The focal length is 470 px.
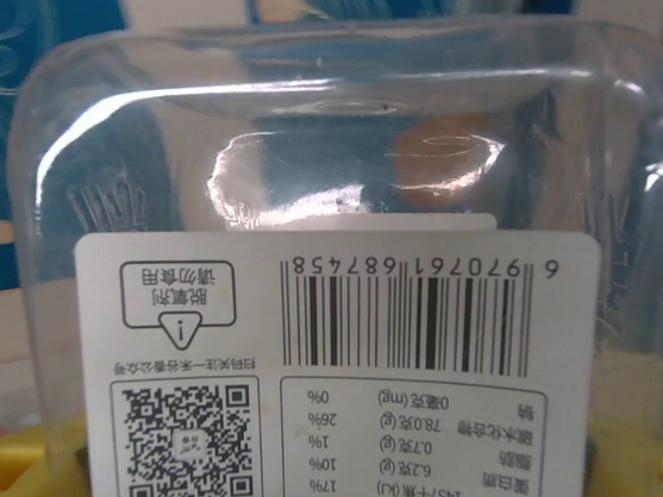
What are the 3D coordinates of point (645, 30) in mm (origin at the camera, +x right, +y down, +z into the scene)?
(234, -162, 348)

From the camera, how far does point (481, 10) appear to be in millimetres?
527

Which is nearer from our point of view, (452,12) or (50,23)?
(50,23)

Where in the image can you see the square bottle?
[336,155]

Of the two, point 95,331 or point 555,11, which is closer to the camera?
point 95,331

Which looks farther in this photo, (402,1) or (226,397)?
(402,1)

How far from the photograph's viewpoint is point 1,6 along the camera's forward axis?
1.507 feet

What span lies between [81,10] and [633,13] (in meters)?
0.498

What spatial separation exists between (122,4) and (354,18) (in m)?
0.240

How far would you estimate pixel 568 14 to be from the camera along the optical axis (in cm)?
42.6

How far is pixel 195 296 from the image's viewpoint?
0.180 feet

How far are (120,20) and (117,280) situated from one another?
0.525 m

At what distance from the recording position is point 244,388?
0.055 metres

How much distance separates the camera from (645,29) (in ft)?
1.142

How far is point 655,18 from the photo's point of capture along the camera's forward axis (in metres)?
0.339

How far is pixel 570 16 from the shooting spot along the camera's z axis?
1.390 feet

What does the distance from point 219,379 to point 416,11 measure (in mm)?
560

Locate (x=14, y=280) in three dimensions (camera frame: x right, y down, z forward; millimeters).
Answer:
(-428, 43, 627)

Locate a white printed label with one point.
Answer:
(336,382)
